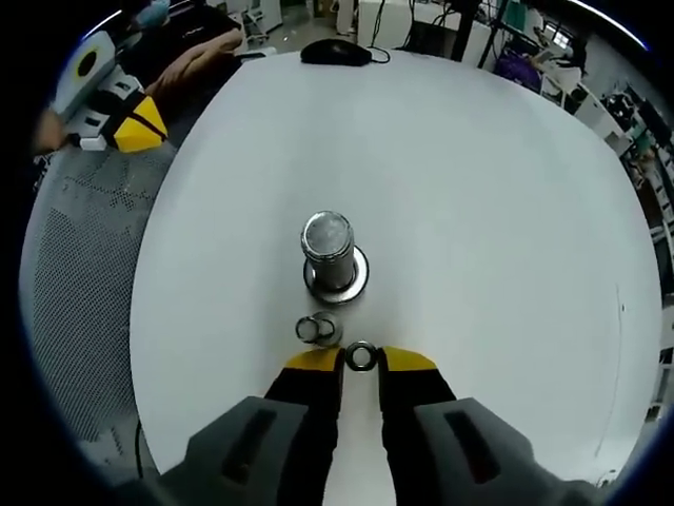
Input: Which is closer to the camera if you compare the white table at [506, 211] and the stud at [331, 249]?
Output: The stud is closer.
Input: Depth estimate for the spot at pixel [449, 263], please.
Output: Roughly 14.4 centimeters.
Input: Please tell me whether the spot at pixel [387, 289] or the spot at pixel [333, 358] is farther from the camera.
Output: The spot at pixel [387, 289] is more distant.
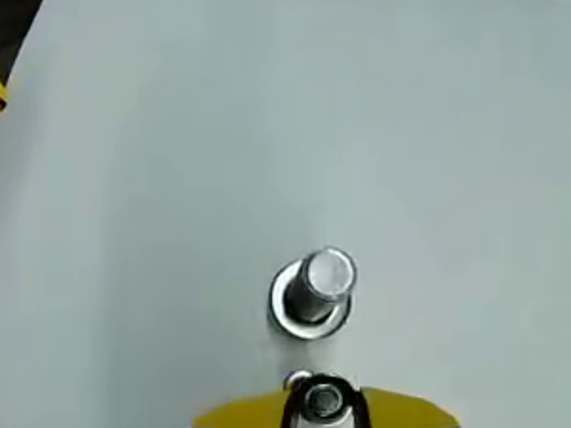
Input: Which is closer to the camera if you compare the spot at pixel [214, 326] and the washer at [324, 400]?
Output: The washer at [324, 400] is closer.
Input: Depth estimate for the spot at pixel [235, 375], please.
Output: Roughly 17.6 centimeters.
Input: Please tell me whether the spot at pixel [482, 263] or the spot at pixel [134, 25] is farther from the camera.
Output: The spot at pixel [134, 25] is more distant.
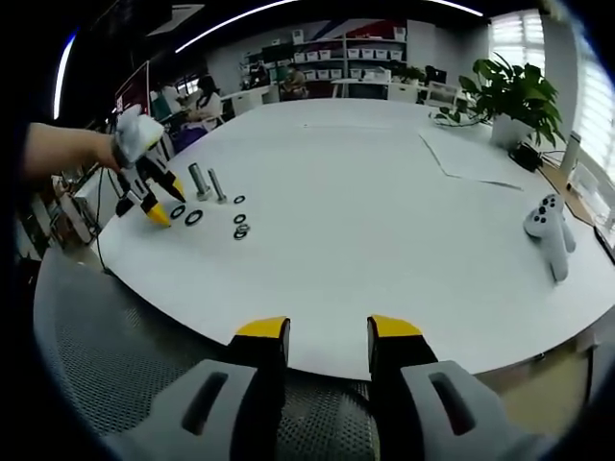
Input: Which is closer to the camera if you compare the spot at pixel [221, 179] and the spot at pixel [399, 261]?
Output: The spot at pixel [399, 261] is closer.
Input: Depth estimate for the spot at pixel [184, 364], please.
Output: Roughly 12.6 centimeters.
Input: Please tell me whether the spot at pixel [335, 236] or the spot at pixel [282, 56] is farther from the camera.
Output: The spot at pixel [282, 56] is more distant.
